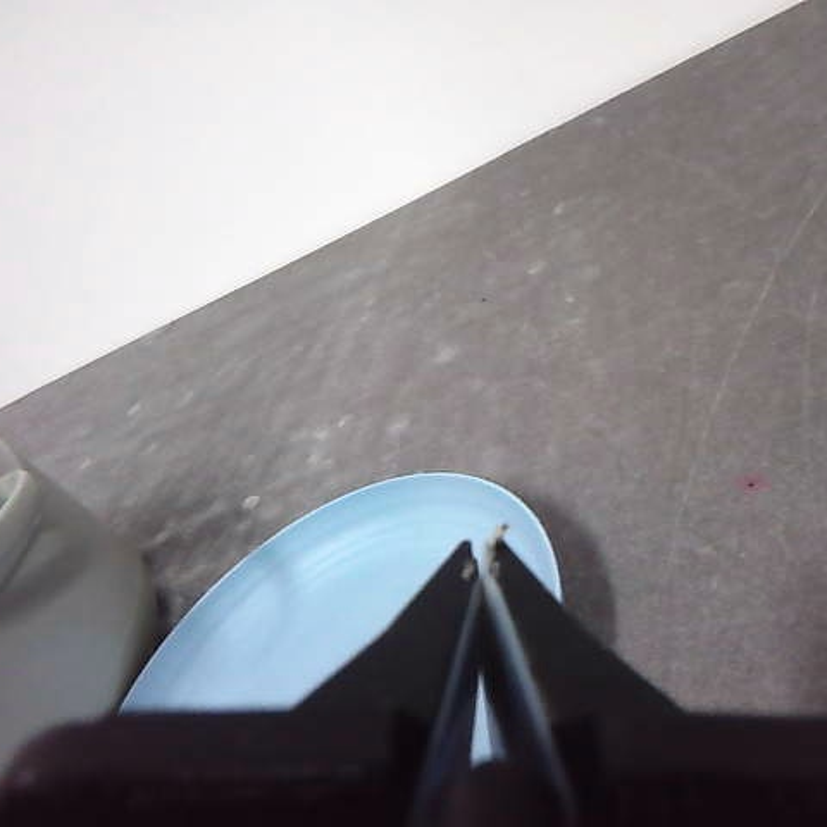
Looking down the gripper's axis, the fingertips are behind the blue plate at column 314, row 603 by 7.1 inches.
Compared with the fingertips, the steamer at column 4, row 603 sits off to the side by 6.8 inches to the left.
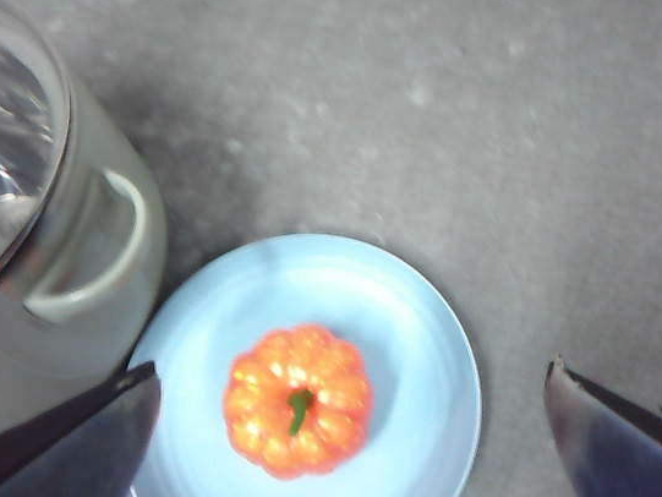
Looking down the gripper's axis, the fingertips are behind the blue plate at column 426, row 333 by 7.3 inches.
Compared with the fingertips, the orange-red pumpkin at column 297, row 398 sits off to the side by 1.1 inches to the left.
